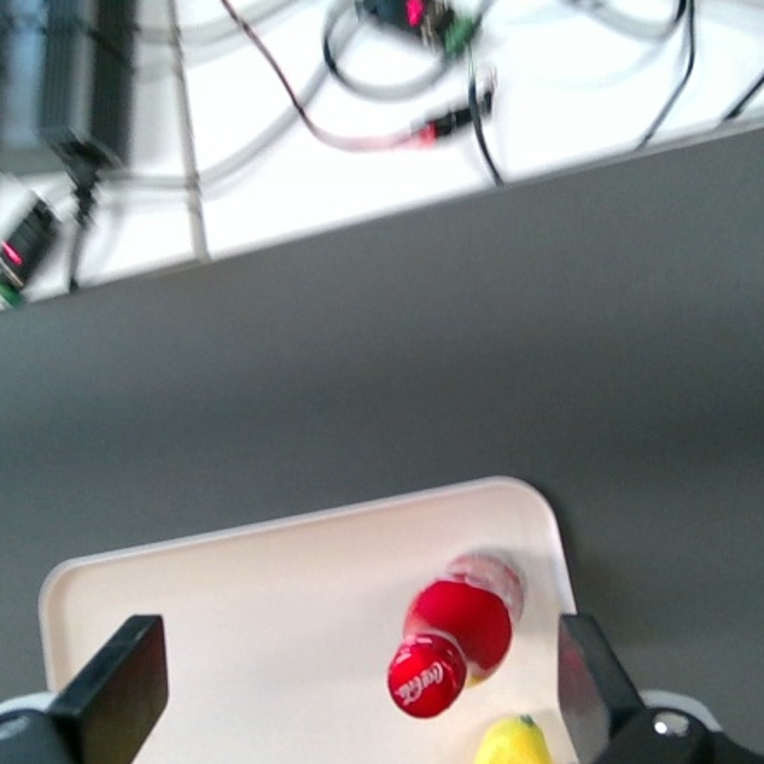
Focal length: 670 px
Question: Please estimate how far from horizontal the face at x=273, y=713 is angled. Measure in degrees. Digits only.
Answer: 0

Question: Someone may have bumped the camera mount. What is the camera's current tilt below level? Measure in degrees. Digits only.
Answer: 73

